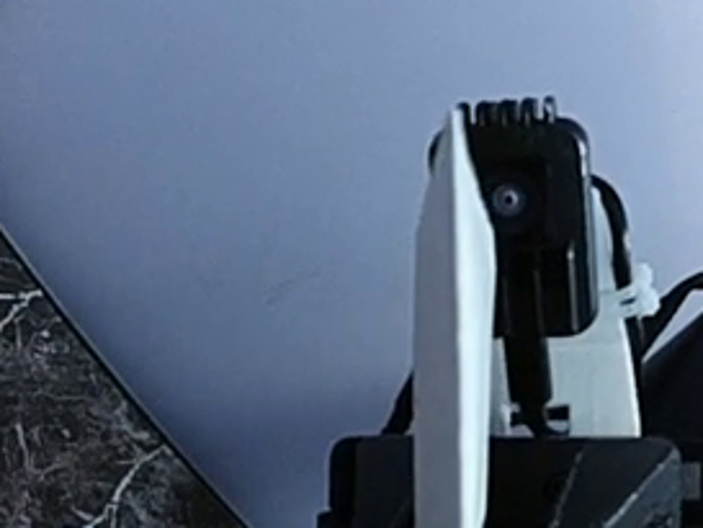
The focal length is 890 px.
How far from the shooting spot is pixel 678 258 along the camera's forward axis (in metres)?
0.68

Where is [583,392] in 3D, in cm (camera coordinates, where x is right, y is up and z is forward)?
(5.6, -3.2, 20.9)

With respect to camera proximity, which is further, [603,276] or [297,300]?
[297,300]

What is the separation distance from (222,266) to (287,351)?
0.10 metres

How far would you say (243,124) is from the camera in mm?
770

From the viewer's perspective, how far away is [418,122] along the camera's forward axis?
727 millimetres

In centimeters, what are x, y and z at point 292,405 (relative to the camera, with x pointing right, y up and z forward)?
(-5.3, -12.6, 78.0)

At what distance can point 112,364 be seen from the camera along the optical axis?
0.82m

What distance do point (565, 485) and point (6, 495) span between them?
47.7 centimetres

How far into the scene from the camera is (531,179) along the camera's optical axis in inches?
7.66

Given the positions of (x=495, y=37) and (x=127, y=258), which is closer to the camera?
(x=495, y=37)

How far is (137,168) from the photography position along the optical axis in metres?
0.80

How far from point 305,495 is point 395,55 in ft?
1.31

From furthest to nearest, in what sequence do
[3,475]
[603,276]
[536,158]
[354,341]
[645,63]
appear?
[354,341] > [645,63] > [3,475] > [603,276] > [536,158]

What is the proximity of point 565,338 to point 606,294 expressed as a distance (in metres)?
0.02

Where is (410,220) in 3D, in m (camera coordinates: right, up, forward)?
(0.050, 0.037, 0.741)

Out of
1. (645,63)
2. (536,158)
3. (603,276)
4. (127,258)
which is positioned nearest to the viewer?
(536,158)

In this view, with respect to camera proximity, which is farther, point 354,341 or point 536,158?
point 354,341

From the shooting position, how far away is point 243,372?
0.79 m

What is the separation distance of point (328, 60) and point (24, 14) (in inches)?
13.02

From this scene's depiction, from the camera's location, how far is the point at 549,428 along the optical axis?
0.21 meters

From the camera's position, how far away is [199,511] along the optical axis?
707 millimetres

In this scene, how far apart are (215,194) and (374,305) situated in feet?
0.57
